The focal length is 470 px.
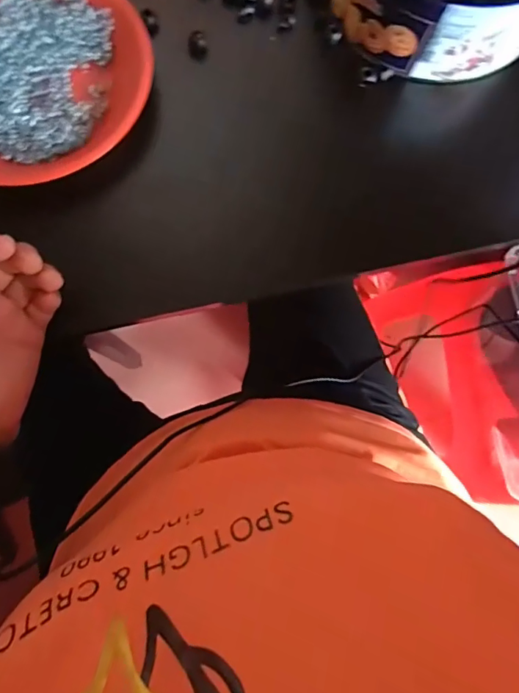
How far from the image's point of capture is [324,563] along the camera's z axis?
222 mm

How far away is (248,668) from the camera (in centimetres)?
20.0

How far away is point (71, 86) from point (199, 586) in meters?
0.365

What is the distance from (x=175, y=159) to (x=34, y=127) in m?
0.238

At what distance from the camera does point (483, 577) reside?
0.648ft

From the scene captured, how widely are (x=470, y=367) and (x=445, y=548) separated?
19.84 inches

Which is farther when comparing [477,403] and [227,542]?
[477,403]

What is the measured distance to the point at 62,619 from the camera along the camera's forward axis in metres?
0.231

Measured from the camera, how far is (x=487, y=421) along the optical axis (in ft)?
2.135

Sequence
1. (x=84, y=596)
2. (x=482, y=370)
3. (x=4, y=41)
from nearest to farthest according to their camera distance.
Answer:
(x=84, y=596)
(x=4, y=41)
(x=482, y=370)

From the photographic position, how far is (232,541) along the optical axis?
0.796ft

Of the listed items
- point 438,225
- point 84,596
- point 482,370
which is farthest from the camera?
point 482,370

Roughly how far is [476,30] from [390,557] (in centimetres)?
34.7

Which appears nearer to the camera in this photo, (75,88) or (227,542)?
(227,542)

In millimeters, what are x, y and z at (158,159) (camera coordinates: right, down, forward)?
(-125, -232, 544)

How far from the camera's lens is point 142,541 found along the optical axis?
25.9 centimetres

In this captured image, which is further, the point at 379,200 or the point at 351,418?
the point at 379,200

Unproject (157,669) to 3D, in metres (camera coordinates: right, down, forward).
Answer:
(-0.044, 0.130, 0.206)

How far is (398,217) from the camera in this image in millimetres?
609

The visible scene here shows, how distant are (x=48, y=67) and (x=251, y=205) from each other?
1.059 ft

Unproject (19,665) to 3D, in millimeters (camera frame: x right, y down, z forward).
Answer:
(-111, 144, 221)

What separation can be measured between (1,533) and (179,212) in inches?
17.33

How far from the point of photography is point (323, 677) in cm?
19.2
